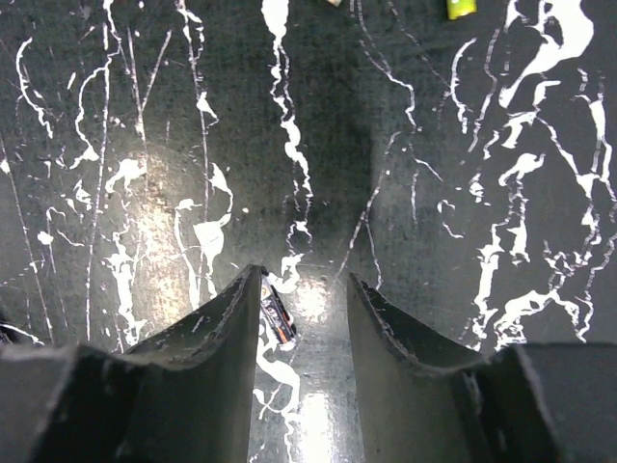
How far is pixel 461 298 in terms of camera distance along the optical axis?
0.204 meters

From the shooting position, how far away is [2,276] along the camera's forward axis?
0.187 m

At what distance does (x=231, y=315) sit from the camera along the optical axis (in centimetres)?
10.1

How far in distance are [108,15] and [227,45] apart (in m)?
0.050

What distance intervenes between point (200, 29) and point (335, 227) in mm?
106

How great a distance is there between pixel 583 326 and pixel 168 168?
0.791 ft

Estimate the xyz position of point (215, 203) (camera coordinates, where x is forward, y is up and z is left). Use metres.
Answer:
(0.182, 0.016, 0.047)

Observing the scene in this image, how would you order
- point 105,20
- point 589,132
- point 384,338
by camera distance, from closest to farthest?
1. point 384,338
2. point 105,20
3. point 589,132

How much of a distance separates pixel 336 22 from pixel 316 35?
1.0 centimetres

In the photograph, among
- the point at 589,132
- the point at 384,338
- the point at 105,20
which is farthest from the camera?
the point at 589,132

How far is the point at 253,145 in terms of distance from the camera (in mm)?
175

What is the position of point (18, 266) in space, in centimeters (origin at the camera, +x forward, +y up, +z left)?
(18.6, -1.6, 14.7)

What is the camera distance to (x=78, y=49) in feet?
0.522

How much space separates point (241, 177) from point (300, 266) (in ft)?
0.176

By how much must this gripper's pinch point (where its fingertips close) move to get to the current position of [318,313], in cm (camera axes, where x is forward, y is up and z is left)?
(5.3, -2.2, -0.5)

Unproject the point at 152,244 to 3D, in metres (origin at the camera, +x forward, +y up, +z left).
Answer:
(0.186, -0.004, 0.079)

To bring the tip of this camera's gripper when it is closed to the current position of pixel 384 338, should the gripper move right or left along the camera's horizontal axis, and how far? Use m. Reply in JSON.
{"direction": "right", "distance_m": 0.018}

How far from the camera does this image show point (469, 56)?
0.168m

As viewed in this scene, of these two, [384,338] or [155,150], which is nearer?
[384,338]

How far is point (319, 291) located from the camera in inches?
7.83

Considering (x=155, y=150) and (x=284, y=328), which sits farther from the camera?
(x=284, y=328)

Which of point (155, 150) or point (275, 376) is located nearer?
point (155, 150)

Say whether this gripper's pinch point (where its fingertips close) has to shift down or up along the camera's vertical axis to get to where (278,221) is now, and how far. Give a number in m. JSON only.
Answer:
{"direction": "up", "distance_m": 0.026}

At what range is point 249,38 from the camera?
16.1cm

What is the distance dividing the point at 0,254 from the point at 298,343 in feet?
0.513

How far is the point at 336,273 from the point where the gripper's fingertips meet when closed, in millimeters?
49

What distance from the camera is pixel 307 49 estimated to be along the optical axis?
0.164 metres
